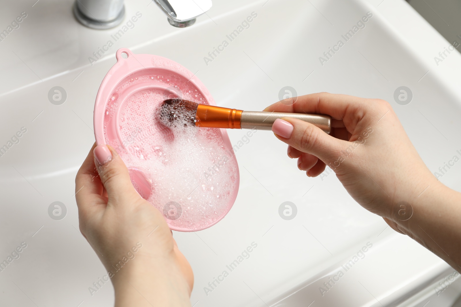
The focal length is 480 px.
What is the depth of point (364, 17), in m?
0.568
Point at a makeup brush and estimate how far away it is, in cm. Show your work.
Location: (229, 116)
Endpoints: (159, 112), (330, 123)
Span in the image = sqrt((330 - 159)^2 + (123 - 112)^2) = 171 px
Actual span ≈ 15.0 cm
Distance from the camera = focal length * actual span / span in the image = 480 * 15.0 / 171 = 42.1 cm
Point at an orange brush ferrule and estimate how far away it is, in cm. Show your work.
Location: (218, 117)
Endpoints: (195, 115), (241, 119)
Span in the image = sqrt((241 - 195)^2 + (119 - 115)^2) = 46 px
Actual span ≈ 3.9 cm
Distance from the camera = focal length * actual span / span in the image = 480 * 3.9 / 46 = 40.7 cm
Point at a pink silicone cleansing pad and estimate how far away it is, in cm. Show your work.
Location: (162, 149)
Endpoints: (115, 53), (215, 222)
Span in the image = sqrt((215 - 115)^2 + (222 - 53)^2) = 196 px
Actual span ≈ 17.7 cm
Distance from the camera = focal length * actual span / span in the image = 480 * 17.7 / 196 = 43.3 cm
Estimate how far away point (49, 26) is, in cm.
45.4
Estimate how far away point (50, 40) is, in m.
0.453
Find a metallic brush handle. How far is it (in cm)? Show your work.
Location: (271, 117)
Endpoints: (240, 119), (330, 121)
Span in the image = sqrt((330 - 240)^2 + (121 - 119)^2) = 90 px
Actual span ≈ 7.6 cm
Distance from the camera = focal length * actual span / span in the image = 480 * 7.6 / 90 = 40.5 cm
